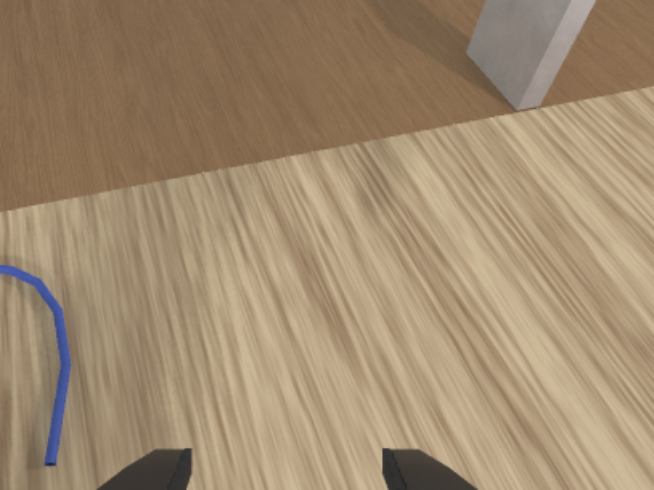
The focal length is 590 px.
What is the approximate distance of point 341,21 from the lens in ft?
5.93

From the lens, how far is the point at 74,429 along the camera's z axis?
21.4 cm

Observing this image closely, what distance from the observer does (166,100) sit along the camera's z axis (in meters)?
1.49

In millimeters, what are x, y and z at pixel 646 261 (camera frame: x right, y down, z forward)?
(156, 7, 301)

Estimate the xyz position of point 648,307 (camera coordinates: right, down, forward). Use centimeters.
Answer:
(14.6, 2.8, 28.4)

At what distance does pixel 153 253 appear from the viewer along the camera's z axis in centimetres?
26.3

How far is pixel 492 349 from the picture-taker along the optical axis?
0.850 ft

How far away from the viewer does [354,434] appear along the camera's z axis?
0.751ft

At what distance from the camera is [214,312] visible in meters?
0.25

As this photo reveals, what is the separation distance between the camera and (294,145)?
4.759 ft

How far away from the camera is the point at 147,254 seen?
26.2 centimetres
